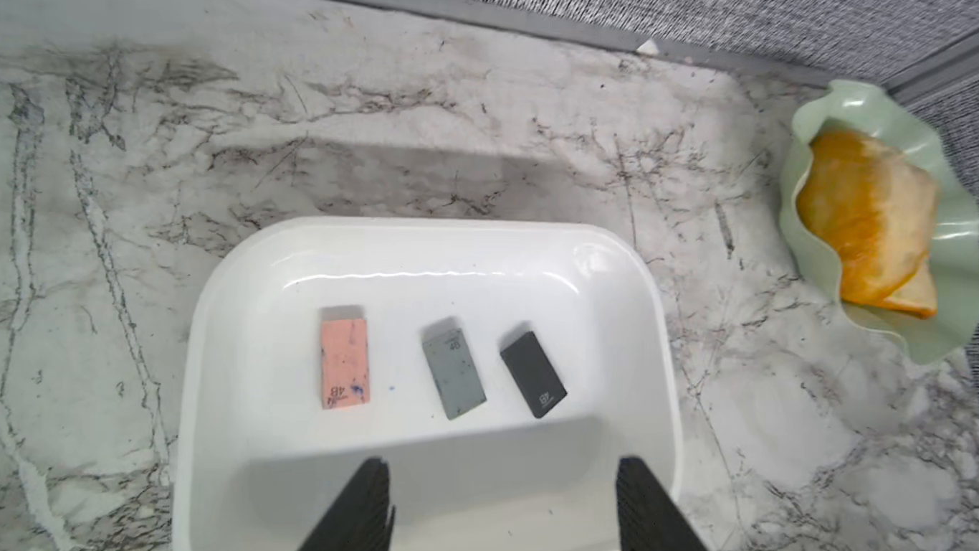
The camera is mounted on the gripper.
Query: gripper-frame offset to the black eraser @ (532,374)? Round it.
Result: Right by 2 centimetres / down by 13 centimetres / forward by 16 centimetres.
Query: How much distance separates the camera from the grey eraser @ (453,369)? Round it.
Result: Roughly 28 centimetres.
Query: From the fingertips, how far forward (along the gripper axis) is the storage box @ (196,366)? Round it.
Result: Roughly 8 centimetres.
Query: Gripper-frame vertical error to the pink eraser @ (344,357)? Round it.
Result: Down by 10 centimetres.
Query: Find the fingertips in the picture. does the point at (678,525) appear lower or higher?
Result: Lower.
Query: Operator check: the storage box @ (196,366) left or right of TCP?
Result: Left.
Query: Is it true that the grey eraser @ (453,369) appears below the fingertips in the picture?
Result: No.
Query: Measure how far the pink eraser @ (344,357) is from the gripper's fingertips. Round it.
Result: Roughly 19 centimetres.
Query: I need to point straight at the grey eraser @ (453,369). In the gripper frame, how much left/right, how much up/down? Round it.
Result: Left by 2 centimetres / down by 12 centimetres.
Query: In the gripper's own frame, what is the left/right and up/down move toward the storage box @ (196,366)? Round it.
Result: Left by 12 centimetres / down by 5 centimetres.
